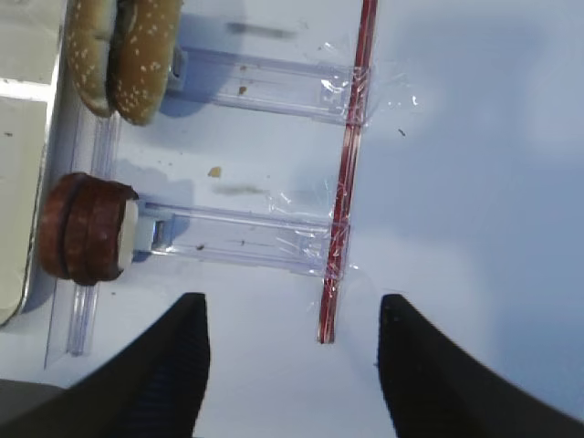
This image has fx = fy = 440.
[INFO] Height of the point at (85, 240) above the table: 2.3 in
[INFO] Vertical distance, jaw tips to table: 7.3 in
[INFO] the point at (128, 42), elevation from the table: 3.2 in
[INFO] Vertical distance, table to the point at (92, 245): 2.3 in
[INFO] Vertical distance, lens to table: 12.1 in
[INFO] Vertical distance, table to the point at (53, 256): 2.4 in
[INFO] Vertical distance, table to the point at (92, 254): 2.2 in
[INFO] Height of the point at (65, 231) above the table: 2.4 in
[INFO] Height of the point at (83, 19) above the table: 3.5 in
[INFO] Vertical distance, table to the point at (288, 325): 0.0 in
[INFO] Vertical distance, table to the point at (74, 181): 2.0 in
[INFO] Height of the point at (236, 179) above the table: 0.0 in
